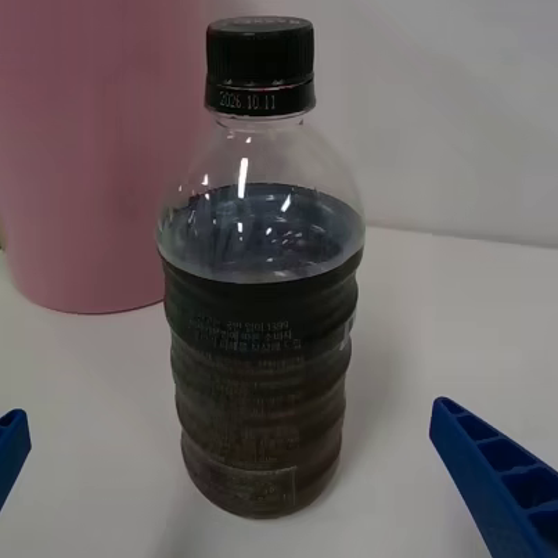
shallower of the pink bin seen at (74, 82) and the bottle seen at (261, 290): the bottle
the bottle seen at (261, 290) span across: 0.061 meters
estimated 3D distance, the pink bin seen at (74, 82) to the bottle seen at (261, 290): 0.168 meters
